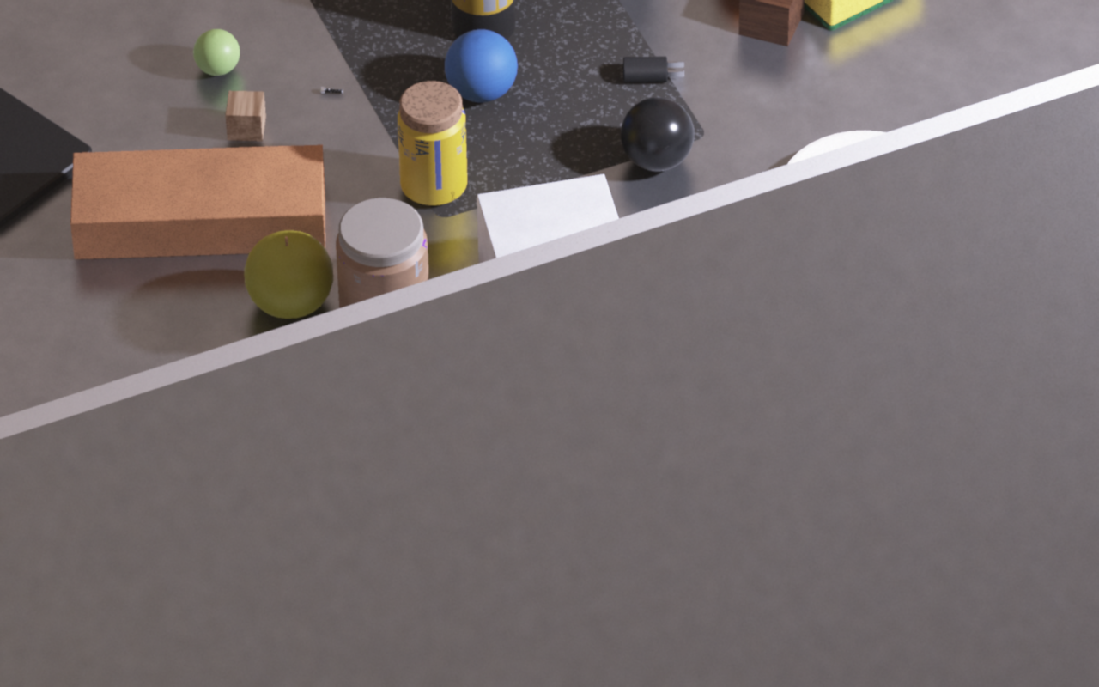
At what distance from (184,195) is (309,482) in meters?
0.63

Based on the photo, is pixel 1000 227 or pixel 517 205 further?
pixel 517 205

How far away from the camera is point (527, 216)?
13.498ft

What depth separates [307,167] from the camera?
422.1cm

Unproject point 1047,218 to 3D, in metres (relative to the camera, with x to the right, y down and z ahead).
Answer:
(0.399, -0.100, 3.786)

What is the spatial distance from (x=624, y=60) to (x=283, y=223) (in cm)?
38.1

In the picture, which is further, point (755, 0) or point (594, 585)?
point (755, 0)

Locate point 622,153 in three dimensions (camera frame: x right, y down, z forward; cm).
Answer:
(6.6, -17.3, 429.7)

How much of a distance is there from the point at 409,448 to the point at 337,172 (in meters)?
0.68

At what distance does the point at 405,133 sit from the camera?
165.08 inches

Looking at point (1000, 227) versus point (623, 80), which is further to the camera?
point (623, 80)

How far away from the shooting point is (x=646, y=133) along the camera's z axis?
4.23 m

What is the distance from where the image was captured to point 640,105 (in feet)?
13.95

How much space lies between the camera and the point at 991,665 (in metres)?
4.19

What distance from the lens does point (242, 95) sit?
430.6 centimetres

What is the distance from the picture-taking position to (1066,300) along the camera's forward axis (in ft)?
12.70

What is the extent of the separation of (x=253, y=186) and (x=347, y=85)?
0.20 metres
